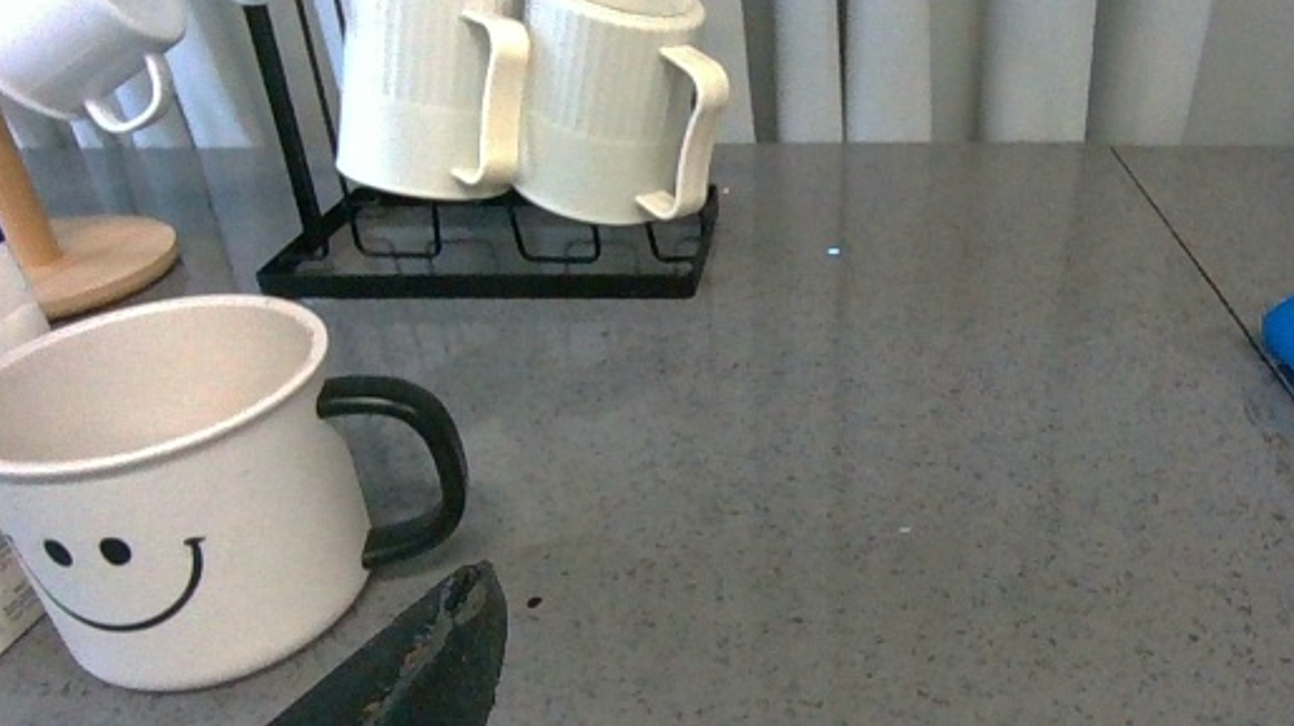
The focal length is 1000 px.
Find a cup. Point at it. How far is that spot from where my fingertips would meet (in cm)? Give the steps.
Where the fingertips would meet: at (876, 583), depth ≈ 10.0 cm
Cup: at (167, 483), depth ≈ 24.8 cm
Ahead = object depth - fingertip depth = 24.8 - 10.0 = 14.8 cm
Right of the fingertips ≈ -16.6 cm
Down from the fingertips ≈ 0.9 cm
Total distance = √(ahead² + right² + down²) = √(14.8² + (-16.6)² + 0.9²) = 22.3 cm
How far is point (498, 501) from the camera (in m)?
0.364
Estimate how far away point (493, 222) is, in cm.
58.9
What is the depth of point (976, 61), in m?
0.736
